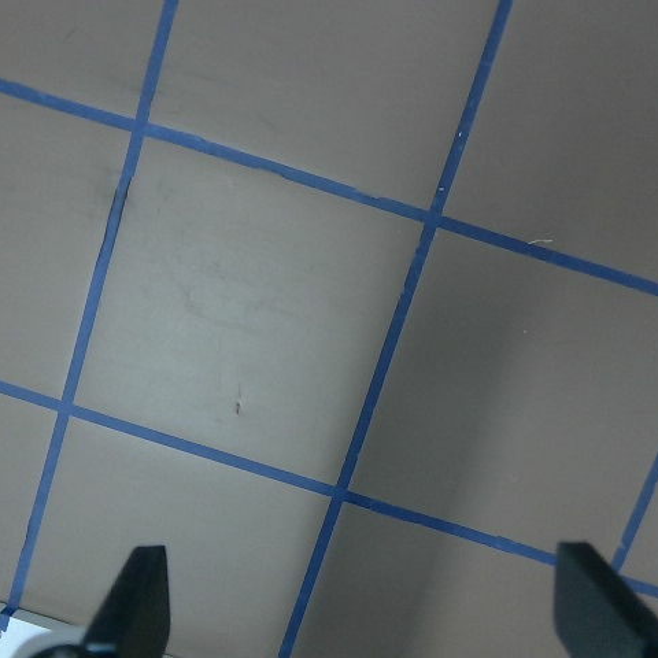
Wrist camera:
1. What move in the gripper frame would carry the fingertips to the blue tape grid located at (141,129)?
Move 14.3 cm to the left, 17.9 cm up and 35.7 cm forward.
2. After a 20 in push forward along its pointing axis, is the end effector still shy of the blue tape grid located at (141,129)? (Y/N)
N
